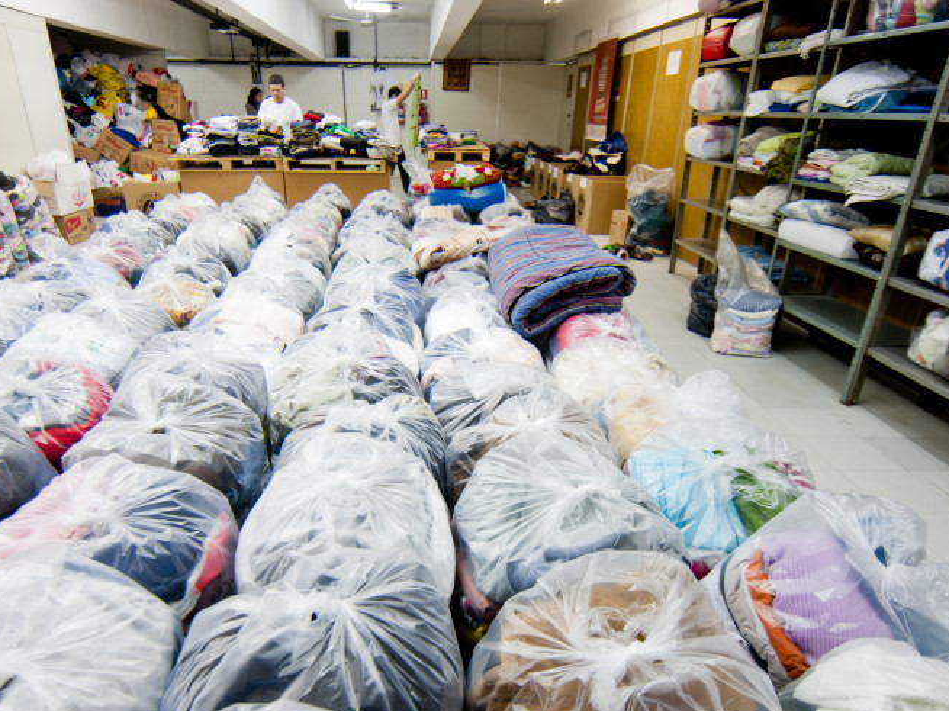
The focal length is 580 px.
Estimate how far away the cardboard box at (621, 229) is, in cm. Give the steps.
Edges: (622, 209), (617, 245)
Actual size ≈ 40.6 cm
Size in the image = √((622 - 617)² + (245 - 209)²) = 36 px
Distance = focal length × actual size / size in the image = 580 × 40.6 / 36 = 654.1 cm
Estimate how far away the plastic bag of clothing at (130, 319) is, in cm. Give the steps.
Edges: (94, 292), (174, 329)
Actual size ≈ 33.8 cm
Size in the image = √((174 - 94)² + (329 - 292)²) = 88 px
Distance = focal length × actual size / size in the image = 580 × 33.8 / 88 = 222.8 cm
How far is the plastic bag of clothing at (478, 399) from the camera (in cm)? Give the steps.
Edges: (442, 429), (550, 375)
Actual size ≈ 33.9 cm
Size in the image = √((550 - 442)² + (429 - 375)²) = 121 px
Distance = focal length × actual size / size in the image = 580 × 33.9 / 121 = 162.5 cm
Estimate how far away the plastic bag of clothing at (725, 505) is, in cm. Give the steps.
Edges: (641, 485), (800, 486)
Actual size ≈ 35.2 cm
Size in the image = √((800 - 641)² + (486 - 485)²) = 159 px
Distance = focal length × actual size / size in the image = 580 × 35.2 / 159 = 128.4 cm
